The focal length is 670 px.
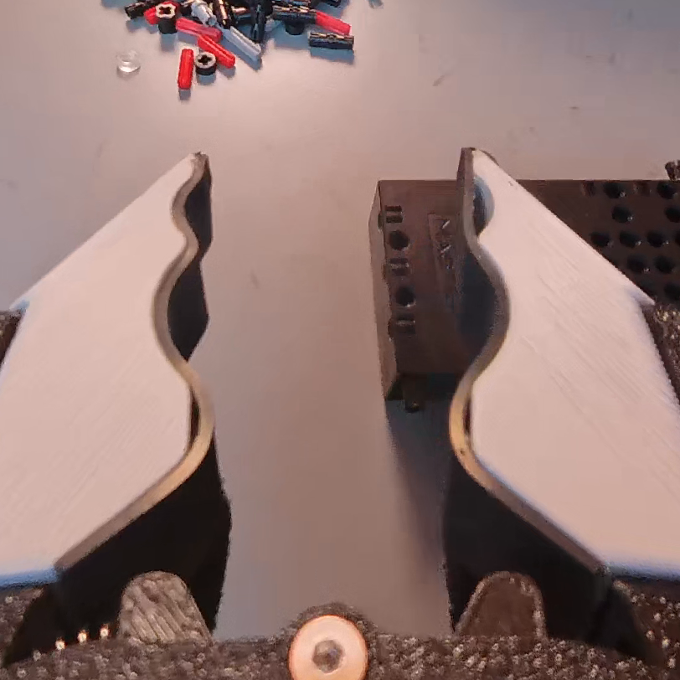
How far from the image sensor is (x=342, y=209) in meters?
0.208

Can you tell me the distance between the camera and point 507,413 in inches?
3.15

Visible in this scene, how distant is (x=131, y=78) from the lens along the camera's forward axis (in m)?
0.220

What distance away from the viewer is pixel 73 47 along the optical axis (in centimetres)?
22.3
